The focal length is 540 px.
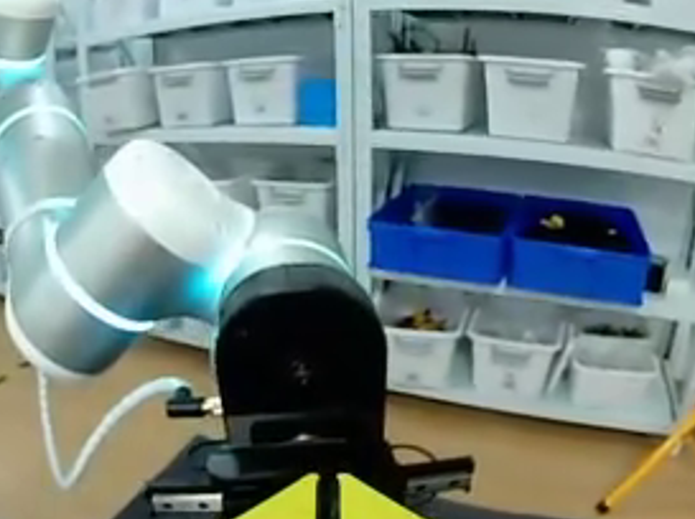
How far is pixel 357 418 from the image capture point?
20.8 centimetres

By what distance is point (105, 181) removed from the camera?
0.304m

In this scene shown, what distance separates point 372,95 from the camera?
1617mm

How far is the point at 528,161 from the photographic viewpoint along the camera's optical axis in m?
1.948

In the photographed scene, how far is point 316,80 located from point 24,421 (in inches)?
64.88

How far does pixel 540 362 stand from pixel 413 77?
0.961 meters

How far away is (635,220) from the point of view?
1678mm

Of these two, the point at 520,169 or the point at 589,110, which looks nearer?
the point at 589,110

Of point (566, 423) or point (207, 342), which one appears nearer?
point (566, 423)

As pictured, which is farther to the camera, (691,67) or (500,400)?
(500,400)

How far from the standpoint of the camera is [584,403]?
1613 millimetres

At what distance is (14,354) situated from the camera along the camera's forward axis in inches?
85.79

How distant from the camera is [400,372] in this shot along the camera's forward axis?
5.817ft

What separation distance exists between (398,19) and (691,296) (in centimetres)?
134.7

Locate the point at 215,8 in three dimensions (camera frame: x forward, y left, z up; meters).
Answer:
(1.657, 0.444, 0.861)

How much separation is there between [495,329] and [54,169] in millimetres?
1685

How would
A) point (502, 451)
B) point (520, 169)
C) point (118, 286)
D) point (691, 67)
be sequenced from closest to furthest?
point (118, 286)
point (691, 67)
point (502, 451)
point (520, 169)

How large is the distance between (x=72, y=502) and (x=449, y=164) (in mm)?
1804

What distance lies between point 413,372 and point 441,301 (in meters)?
0.351

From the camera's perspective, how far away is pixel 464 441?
170.5cm

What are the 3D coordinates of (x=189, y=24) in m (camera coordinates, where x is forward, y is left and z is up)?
(1.706, 0.546, 0.833)

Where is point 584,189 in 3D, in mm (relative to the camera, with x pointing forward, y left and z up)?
(1901, -901, 273)

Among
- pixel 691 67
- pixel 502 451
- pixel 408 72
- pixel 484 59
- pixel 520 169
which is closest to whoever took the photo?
pixel 691 67
